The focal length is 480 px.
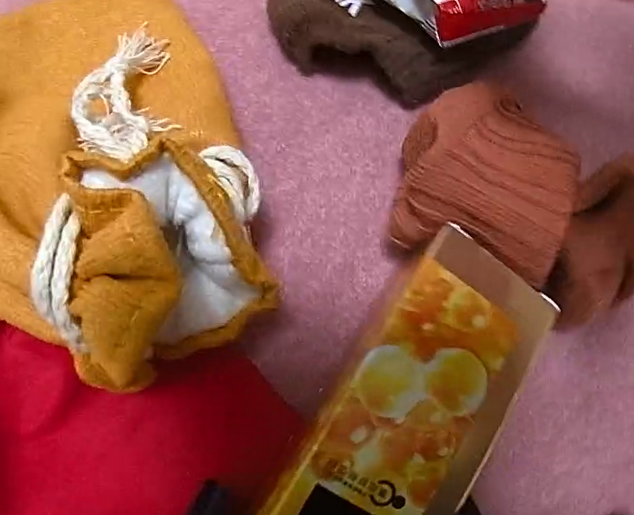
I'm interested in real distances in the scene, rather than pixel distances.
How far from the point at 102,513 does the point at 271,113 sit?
11.4 cm

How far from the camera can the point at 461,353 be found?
0.299 feet

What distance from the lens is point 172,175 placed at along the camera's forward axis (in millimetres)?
92

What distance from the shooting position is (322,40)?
132mm

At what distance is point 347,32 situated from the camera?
12.9 centimetres

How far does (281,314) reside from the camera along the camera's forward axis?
115 mm

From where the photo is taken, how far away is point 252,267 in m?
0.096

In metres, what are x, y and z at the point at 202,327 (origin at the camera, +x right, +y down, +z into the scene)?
(-0.024, 0.014, 0.098)

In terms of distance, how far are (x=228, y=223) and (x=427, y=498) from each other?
0.066 m

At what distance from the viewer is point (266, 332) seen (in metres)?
0.114

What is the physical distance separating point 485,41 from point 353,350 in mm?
108

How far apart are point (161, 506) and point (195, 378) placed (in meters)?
0.033

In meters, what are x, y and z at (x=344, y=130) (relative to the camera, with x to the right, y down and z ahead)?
(0.007, -0.035, 0.129)

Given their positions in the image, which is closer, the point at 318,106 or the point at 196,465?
the point at 196,465

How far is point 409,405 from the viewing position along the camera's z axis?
8.7 centimetres

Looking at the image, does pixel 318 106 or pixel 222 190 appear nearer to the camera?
pixel 222 190

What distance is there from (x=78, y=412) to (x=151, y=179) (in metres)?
0.062

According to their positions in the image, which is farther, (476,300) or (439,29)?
(439,29)

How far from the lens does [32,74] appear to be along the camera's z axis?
11.4cm

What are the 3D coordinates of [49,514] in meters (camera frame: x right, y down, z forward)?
(-0.071, 0.061, 0.096)

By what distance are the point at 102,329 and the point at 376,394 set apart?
52mm
